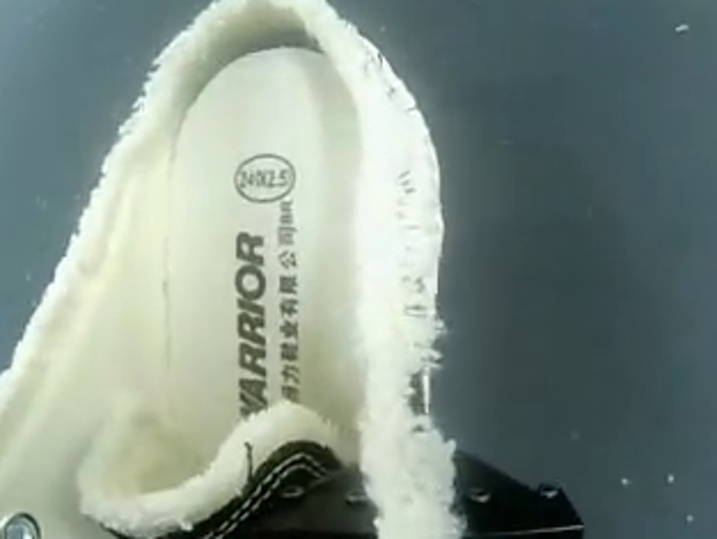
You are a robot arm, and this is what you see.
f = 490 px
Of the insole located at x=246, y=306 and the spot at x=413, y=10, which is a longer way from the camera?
The spot at x=413, y=10.
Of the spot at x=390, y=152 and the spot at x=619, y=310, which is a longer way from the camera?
The spot at x=619, y=310.
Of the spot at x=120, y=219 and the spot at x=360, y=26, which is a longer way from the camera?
The spot at x=360, y=26.
